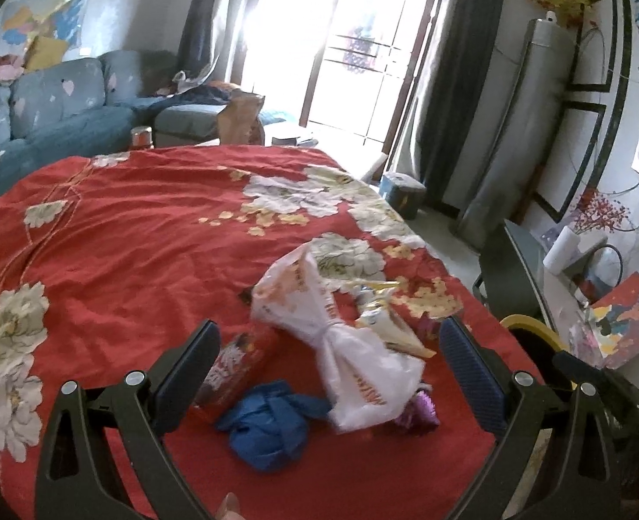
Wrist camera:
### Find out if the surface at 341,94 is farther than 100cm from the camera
yes

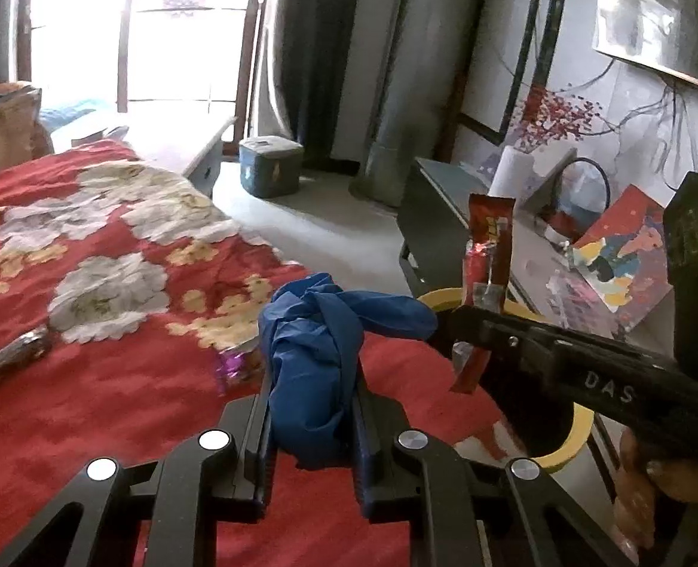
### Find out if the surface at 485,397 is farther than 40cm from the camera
no

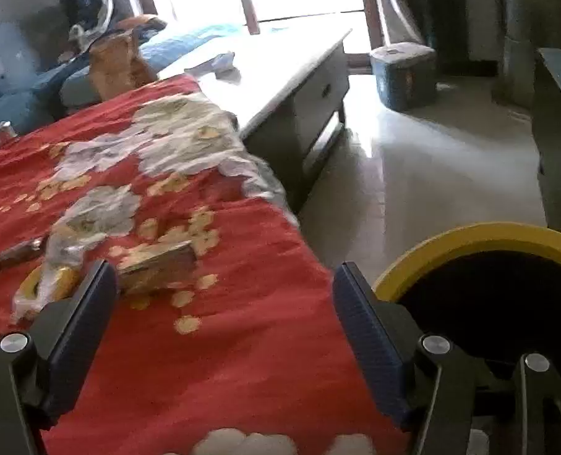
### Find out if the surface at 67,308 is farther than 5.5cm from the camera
yes

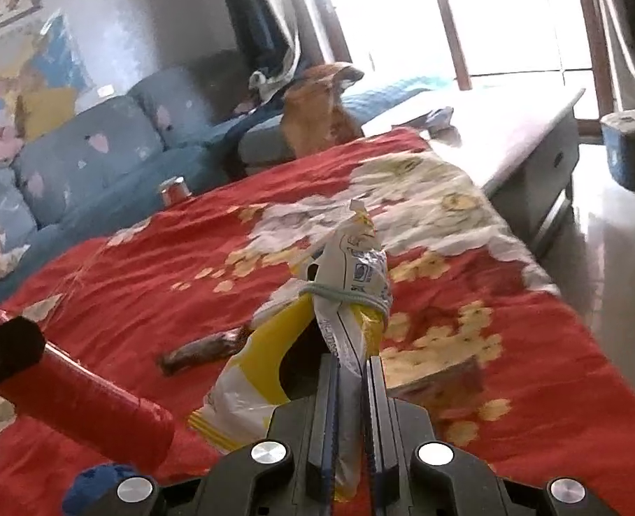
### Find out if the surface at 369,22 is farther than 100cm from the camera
yes

